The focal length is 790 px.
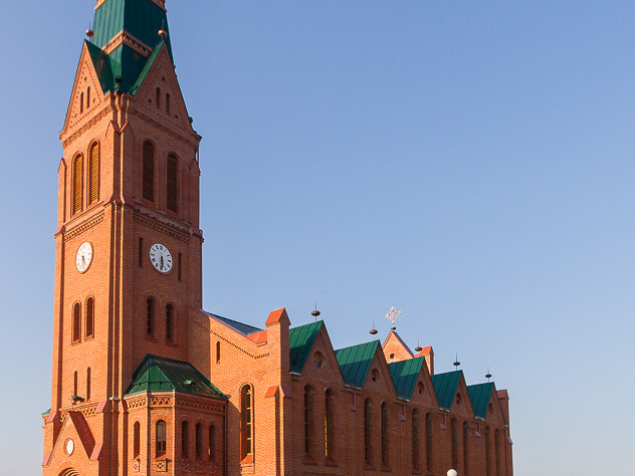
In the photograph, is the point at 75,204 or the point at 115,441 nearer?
the point at 115,441

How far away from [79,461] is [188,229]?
1522 centimetres

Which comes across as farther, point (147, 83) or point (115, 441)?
point (147, 83)

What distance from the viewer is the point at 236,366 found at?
147 feet

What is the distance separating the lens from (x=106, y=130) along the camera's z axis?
154 ft

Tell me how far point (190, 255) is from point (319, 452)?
14.3 m

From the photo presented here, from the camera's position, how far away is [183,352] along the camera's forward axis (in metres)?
47.6

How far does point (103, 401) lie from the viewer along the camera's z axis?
42352 mm

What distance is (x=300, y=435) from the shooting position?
141ft

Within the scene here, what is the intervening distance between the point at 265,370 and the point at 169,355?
715cm

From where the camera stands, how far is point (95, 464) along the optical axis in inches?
1619

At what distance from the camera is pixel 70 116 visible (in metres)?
51.0

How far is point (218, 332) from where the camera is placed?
4655 centimetres

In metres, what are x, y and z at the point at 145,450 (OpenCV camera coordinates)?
(-8.67, 10.60, 40.13)

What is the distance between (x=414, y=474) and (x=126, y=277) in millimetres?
23998

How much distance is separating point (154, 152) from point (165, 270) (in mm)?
7515

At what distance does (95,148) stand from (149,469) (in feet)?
64.8

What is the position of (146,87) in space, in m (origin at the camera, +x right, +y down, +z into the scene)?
(-10.89, -9.53, 49.03)

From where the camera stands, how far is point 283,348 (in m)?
42.4

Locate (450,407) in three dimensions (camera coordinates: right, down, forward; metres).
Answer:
(9.92, 12.62, 61.26)
